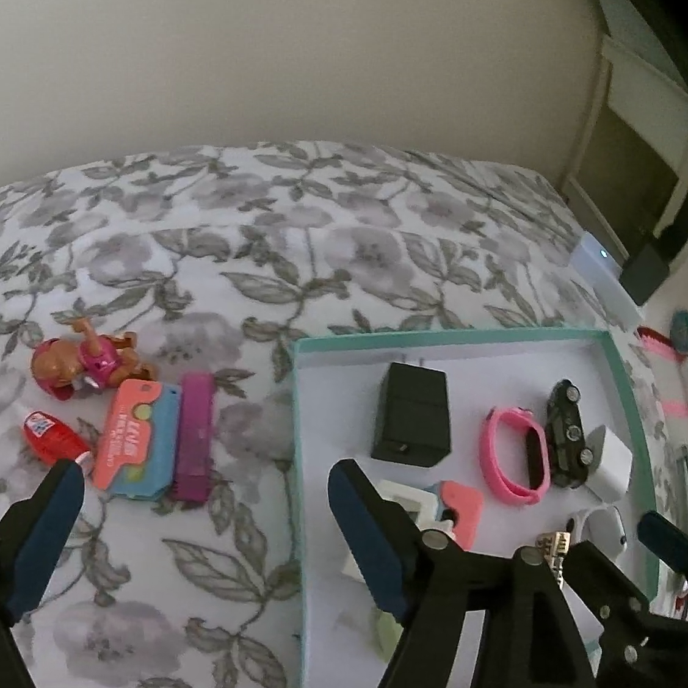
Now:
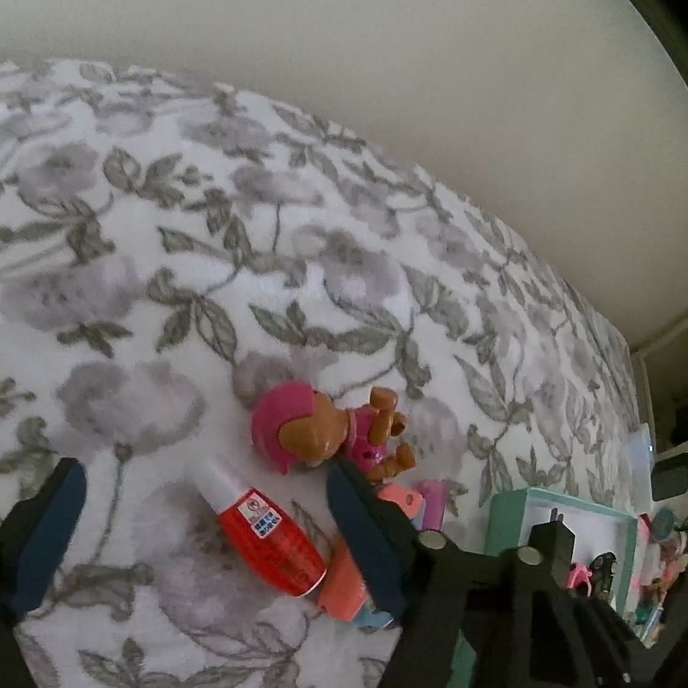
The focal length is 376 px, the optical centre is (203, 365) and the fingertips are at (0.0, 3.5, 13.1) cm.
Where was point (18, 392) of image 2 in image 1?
out of view
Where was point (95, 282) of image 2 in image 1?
out of view
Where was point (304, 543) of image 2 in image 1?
[71, 435]
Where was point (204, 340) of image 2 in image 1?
[25, 344]
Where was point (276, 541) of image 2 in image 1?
[47, 436]
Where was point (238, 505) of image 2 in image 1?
[26, 421]
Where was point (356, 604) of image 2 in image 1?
[109, 474]
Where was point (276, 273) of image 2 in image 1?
[57, 287]
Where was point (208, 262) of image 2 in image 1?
[19, 299]
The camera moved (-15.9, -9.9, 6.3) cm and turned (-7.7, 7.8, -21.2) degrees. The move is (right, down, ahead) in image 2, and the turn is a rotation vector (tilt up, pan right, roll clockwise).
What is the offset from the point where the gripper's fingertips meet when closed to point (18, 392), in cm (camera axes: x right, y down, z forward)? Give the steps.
In image 1: out of view, so can't triangulate
Depth by eye: about 16.6 cm
Right of the camera: about -9.0 cm
Down from the camera: about 1.3 cm
From the fingertips = (right, down, depth) - fingertips = (-9.0, 1.3, 16.6) - (0.0, 3.5, 13.1) = (-9.0, -2.2, 3.5) cm
Is that point where the fingertips would close? no
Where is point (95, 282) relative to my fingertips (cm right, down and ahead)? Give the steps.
In image 1: out of view, so can't triangulate
Depth by eye: about 18.1 cm
Right of the camera: about -5.5 cm
Down from the camera: about -4.2 cm
From the fingertips = (right, down, depth) - fingertips = (-5.5, -4.2, 18.1) - (0.0, 3.5, 13.1) = (-5.5, -7.7, 5.0) cm
Is that point where the fingertips would close? no
